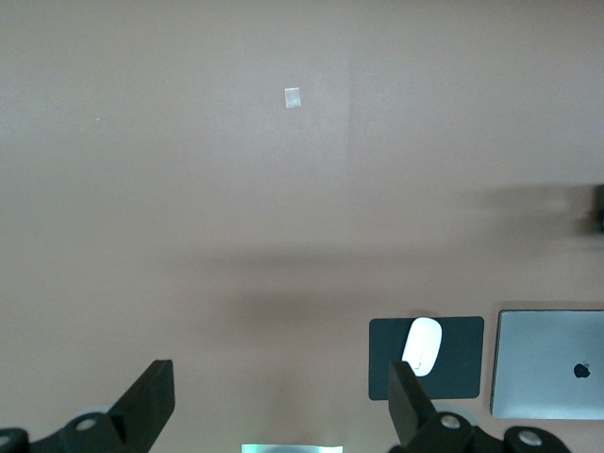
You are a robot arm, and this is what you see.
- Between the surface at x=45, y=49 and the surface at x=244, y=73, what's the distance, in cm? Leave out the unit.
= 32
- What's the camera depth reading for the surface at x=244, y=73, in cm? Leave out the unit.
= 58
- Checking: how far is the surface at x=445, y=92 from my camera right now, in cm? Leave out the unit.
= 59
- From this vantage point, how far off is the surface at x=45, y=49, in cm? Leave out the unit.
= 58
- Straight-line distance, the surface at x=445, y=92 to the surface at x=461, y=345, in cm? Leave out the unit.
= 45
